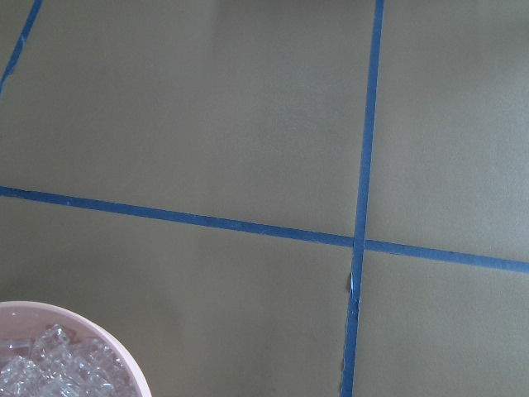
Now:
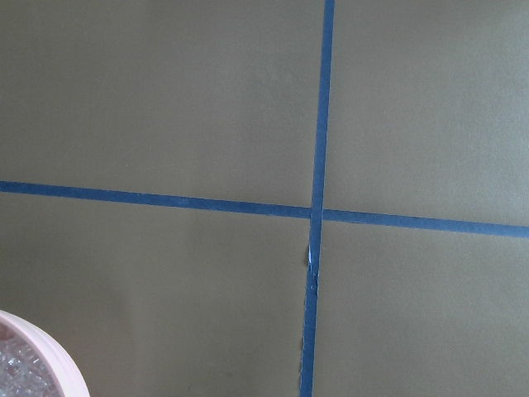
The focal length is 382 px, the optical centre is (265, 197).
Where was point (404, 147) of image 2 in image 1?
[442, 186]
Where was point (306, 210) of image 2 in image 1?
[349, 239]
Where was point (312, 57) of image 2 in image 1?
[358, 98]
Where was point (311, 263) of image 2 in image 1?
[352, 289]
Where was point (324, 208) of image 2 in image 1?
[366, 238]
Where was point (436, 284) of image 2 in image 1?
[470, 316]
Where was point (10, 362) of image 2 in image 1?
[80, 365]
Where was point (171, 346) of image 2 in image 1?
[220, 359]
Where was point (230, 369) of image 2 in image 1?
[274, 385]
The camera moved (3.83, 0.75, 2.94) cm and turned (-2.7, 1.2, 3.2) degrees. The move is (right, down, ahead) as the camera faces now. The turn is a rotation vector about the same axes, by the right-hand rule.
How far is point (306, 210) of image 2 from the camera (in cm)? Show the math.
Match in image 1: (349, 239)
Lens distortion: small
Corrected for the turn = (349, 239) rotated by (2.7, -1.2, -3.2) degrees = (342, 216)
Shift in x = 342 − 306 = 36 px
Pixels from centre = 342 − 265 = 77 px
Depth = (focal length × move right − pixels from centre × move ahead) ÷ shift = (382 × 3.83 − 77 × 2.94) ÷ 36 = (1463.06 − 226.38) ÷ 36 = 1236.68 ÷ 36 = 34.4 cm
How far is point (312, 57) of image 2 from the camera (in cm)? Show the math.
Match in image 1: (358, 98)
Lens distortion: small
Corrected for the turn = (358, 98) rotated by (2.7, -1.2, -3.2) degrees = (345, 74)
Shift in x = 345 − 312 = 33 px
Pixels from centre = 345 − 265 = 80 px
Depth = (focal length × move right − pixels from centre × move ahead) ÷ shift = (382 × 3.83 − 80 × 2.94) ÷ 33 = (1463.06 − 235.2) ÷ 33 = 1227.86 ÷ 33 = 37.2 cm
